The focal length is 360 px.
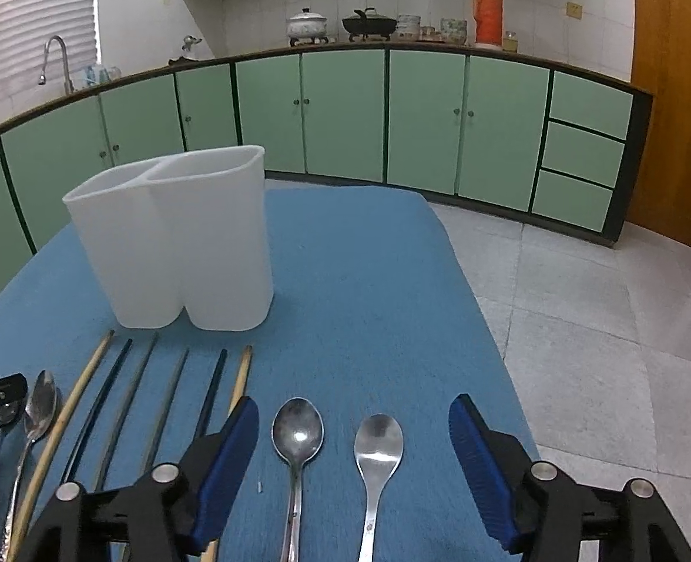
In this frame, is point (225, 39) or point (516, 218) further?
point (225, 39)

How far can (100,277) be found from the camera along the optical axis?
0.240m

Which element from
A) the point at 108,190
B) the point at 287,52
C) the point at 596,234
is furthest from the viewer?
the point at 287,52

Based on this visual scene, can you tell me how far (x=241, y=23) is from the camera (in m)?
2.137

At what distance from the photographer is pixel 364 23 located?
1539 mm

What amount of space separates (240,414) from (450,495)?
12.5 cm

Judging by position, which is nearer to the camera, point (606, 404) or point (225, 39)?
point (606, 404)

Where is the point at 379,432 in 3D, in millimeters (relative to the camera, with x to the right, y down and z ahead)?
(18, 81, 181)

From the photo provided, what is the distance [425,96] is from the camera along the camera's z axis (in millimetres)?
1472

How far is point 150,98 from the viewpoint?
1387 mm

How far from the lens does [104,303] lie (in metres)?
0.298

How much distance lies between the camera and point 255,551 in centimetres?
13.2

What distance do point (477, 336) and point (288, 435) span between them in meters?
0.154

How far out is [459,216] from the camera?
1629mm

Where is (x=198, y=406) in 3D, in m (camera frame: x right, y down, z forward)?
(-0.093, 0.078, 0.205)

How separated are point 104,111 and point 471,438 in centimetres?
172.9

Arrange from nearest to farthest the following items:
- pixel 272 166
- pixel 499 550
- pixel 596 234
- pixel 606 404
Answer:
pixel 499 550 → pixel 606 404 → pixel 596 234 → pixel 272 166

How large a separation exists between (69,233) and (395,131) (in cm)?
150.8

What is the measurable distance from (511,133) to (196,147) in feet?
5.211

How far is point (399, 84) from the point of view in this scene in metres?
1.490

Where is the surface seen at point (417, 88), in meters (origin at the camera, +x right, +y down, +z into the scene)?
(0.321, -0.886, 1.466)

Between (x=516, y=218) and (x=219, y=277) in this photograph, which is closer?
(x=219, y=277)

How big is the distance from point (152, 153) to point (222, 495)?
6.016 feet
